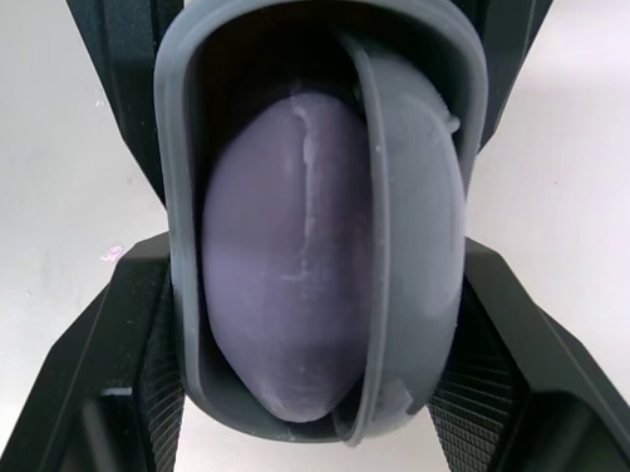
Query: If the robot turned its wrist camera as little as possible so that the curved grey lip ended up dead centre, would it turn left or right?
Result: left
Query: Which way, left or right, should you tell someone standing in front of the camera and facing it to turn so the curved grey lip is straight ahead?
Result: right
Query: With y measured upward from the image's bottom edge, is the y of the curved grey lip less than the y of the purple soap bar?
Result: no
